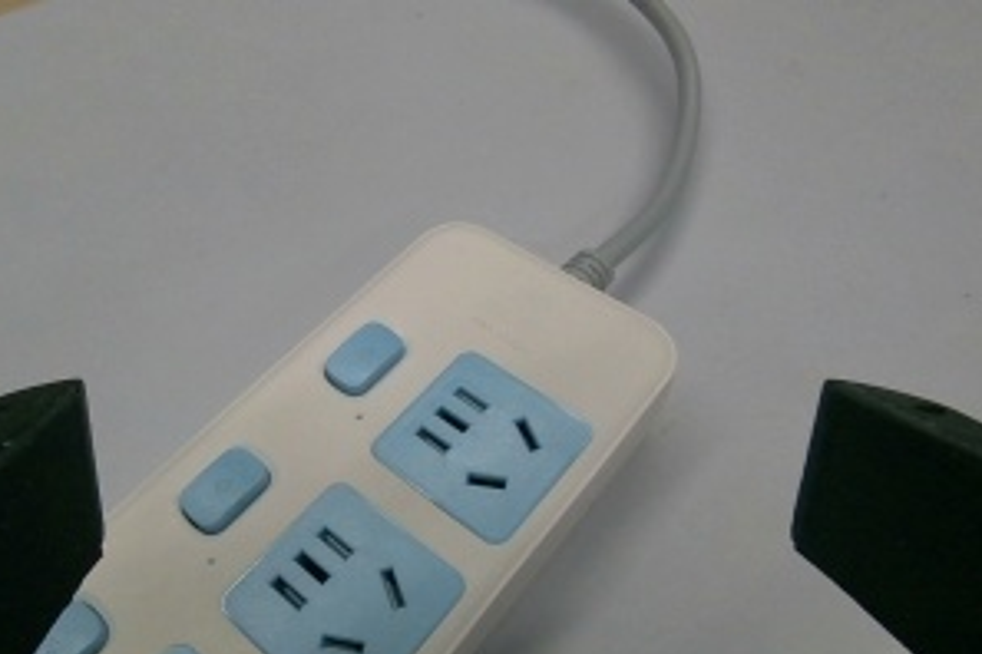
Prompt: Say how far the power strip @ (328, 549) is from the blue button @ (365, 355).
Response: 44 mm

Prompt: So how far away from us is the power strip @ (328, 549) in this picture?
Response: 137 mm

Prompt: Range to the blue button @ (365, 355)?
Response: 158 mm

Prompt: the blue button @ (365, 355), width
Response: 12 mm

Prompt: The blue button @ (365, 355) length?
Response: 17 mm

